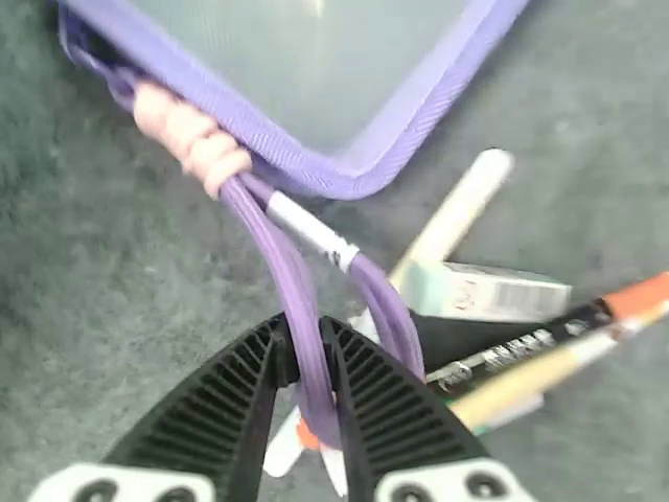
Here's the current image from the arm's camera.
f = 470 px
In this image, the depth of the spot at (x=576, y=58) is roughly 17.4 centimeters.
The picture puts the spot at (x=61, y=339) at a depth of 16.5 centimeters.
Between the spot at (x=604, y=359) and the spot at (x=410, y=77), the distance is 13.6 centimeters.
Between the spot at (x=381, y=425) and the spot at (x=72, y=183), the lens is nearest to the spot at (x=381, y=425).
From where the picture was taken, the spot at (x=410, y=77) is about 16.8 centimeters away.
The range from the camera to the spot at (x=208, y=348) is 17.2 centimeters.
